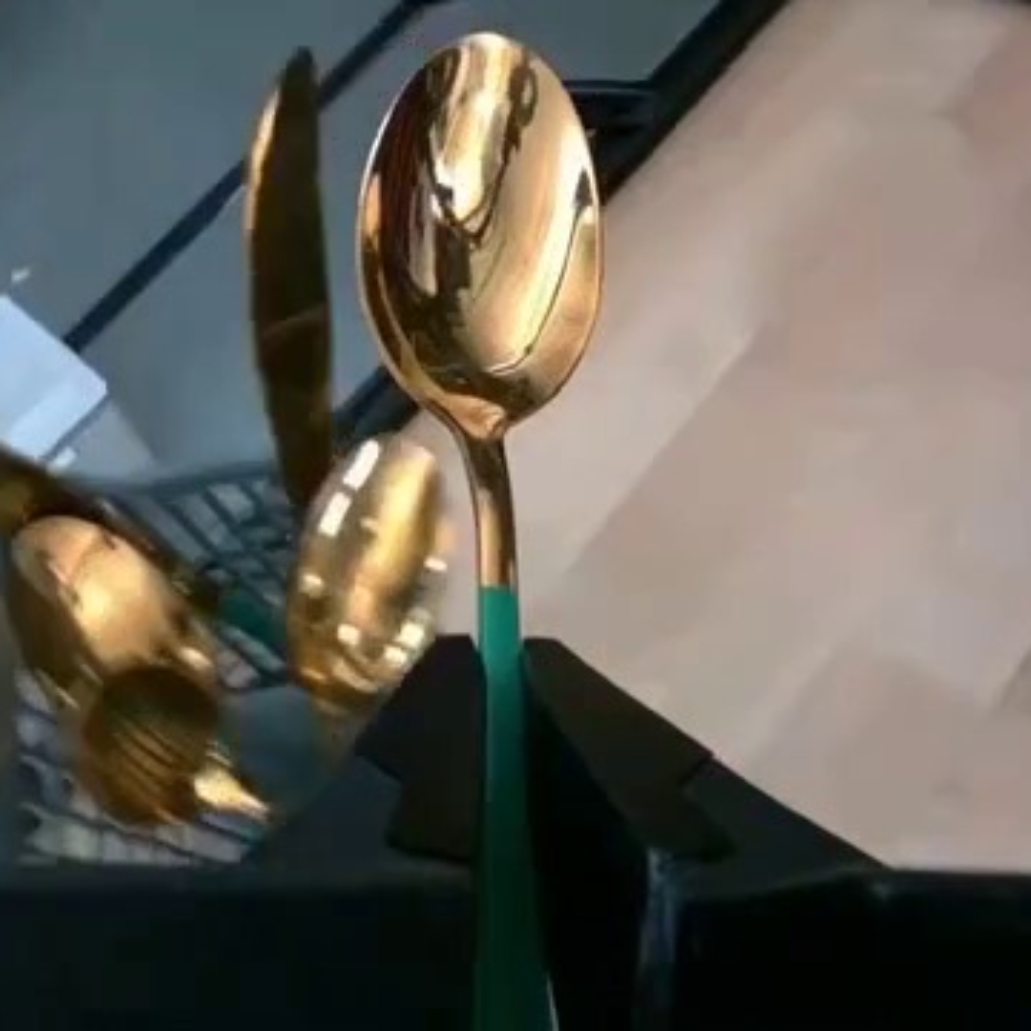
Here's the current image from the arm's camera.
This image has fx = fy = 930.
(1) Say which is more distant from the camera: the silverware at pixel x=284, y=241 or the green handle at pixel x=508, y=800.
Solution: The silverware.
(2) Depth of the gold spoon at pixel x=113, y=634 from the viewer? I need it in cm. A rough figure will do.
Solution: 22 cm.
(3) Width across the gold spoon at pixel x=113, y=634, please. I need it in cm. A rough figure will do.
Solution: 4 cm.
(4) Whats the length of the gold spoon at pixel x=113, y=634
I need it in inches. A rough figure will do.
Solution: 3 in.
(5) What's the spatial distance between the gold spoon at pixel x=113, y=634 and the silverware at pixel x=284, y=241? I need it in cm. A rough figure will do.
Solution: 10 cm.
